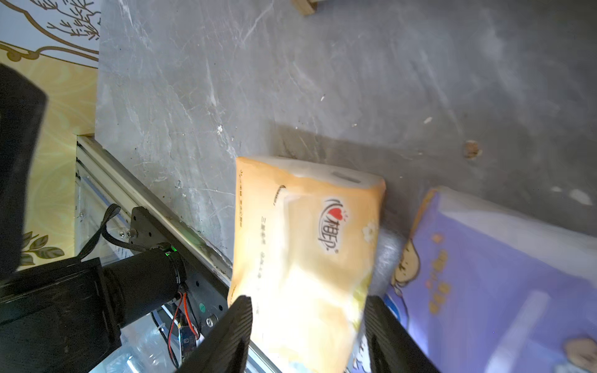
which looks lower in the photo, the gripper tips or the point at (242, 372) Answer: the point at (242, 372)
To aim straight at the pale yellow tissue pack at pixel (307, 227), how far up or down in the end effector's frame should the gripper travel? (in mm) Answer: 16 up
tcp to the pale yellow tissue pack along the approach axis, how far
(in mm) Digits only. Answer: 34
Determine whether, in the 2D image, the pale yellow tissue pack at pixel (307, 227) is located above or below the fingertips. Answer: above
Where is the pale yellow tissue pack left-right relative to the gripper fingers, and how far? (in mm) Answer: 1 right
